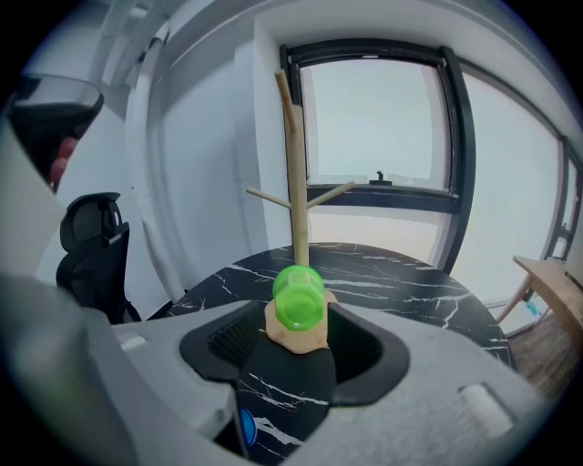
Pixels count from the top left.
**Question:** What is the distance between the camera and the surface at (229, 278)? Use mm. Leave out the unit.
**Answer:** 389

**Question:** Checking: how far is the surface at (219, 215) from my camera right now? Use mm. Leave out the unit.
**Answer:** 592

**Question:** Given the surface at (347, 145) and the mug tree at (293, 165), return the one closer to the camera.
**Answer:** mug tree at (293, 165)

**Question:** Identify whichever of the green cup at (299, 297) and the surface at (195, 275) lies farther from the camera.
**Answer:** surface at (195, 275)

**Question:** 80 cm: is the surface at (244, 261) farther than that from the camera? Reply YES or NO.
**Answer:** NO

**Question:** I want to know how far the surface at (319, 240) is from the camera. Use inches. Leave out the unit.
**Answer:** 33.8

